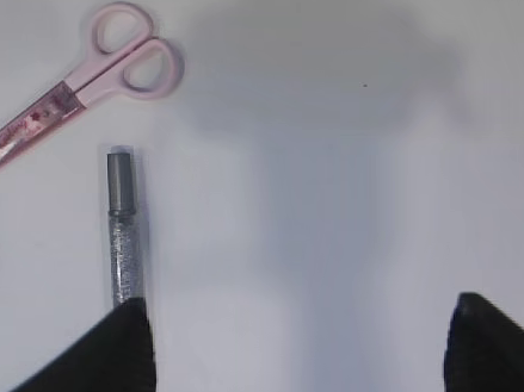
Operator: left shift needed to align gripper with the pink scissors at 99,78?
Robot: yes
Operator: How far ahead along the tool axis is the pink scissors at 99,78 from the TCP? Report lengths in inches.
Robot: 8.1 inches or so.
